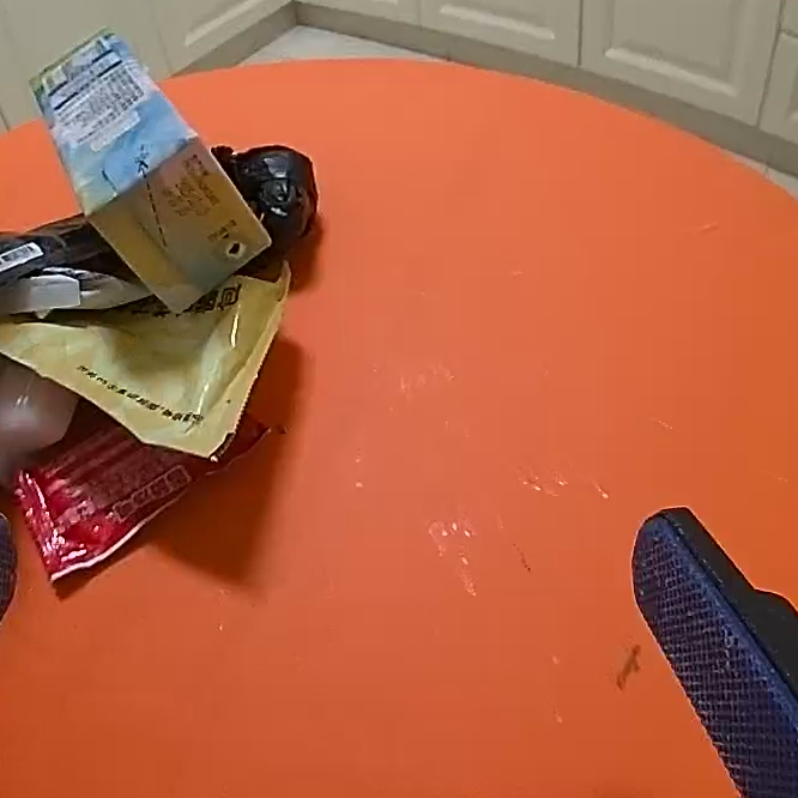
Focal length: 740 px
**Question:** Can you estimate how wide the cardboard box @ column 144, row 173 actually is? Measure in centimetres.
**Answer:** About 3.9 centimetres

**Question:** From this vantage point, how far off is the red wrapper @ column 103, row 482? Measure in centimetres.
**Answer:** About 21.1 centimetres

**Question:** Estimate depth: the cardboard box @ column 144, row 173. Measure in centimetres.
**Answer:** About 20.4 centimetres

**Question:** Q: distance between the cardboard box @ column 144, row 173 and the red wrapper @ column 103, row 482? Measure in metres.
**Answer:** About 0.092 metres

